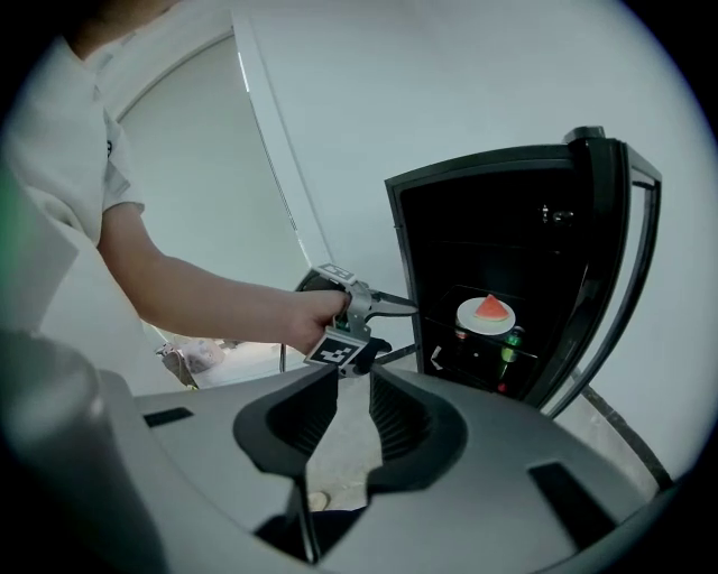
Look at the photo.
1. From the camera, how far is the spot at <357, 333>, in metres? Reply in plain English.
The spot at <357, 333> appears at a camera distance of 0.189 metres.
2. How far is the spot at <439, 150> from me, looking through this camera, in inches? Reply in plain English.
Measured from the camera, the spot at <439, 150> is 25.0 inches away.
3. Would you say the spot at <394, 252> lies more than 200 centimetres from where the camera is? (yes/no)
no
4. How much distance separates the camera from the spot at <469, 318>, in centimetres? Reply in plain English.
Along the camera's viewing axis, the spot at <469, 318> is 39.7 centimetres out.
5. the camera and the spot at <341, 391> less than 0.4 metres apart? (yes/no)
no
